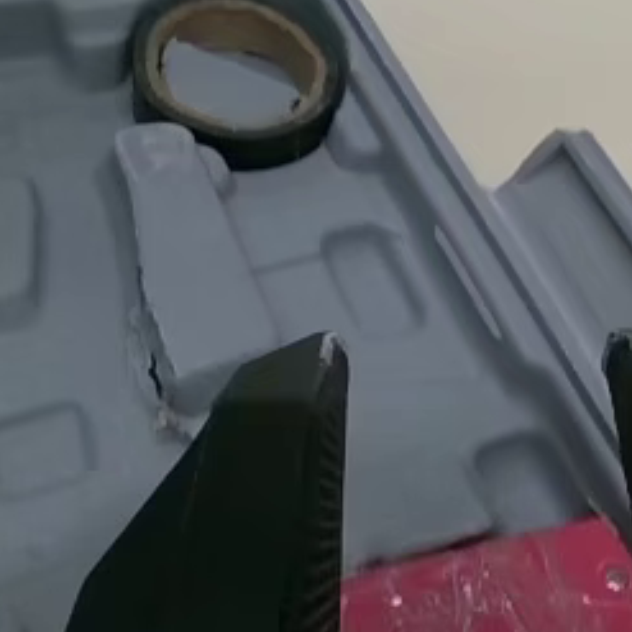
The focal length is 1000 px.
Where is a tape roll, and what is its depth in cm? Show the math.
Location: (216, 24)
Edges: (143, 30), (329, 128)
Apparent span = √((329 − 143)² + (128 − 30)²) = 210 px
True span ≈ 4.2 cm
Depth = focal length × true span ÷ apparent span = 1000 × 4.2 ÷ 210 = 20.0 cm
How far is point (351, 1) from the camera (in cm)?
20.6
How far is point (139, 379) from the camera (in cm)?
16.0
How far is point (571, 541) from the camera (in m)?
0.141
